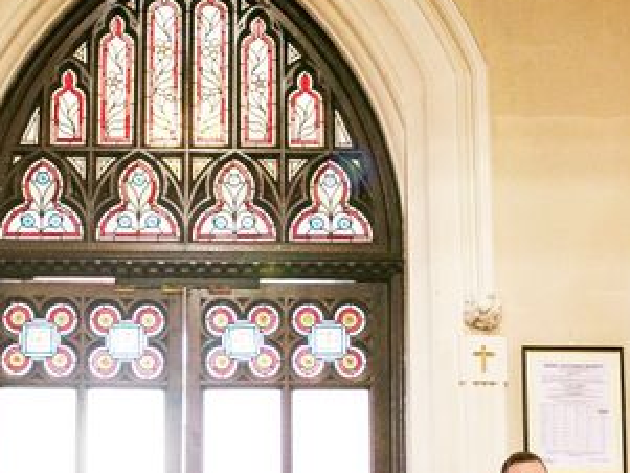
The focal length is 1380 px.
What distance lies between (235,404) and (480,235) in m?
1.09

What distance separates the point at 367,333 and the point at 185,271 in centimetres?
72

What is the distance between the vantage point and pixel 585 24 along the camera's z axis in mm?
5247

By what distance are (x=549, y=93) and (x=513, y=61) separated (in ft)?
0.57

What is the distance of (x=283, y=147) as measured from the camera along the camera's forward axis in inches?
209

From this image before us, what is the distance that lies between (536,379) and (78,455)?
66.1 inches

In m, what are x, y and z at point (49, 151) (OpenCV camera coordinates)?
(-1.01, -0.32, 5.24)

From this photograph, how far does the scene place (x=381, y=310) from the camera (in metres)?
5.21

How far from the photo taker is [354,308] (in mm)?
5213

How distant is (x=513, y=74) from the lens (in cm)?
518

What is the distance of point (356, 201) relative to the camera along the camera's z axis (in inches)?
209

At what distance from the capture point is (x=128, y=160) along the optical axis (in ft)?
17.3

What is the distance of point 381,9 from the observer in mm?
5210

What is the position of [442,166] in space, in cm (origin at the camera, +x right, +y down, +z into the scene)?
(46, -25, 508)

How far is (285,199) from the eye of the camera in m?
5.27

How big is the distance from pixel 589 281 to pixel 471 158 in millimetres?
613

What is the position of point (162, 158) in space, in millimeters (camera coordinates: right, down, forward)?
(-585, -300, 5281)

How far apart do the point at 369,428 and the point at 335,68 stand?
54.7 inches
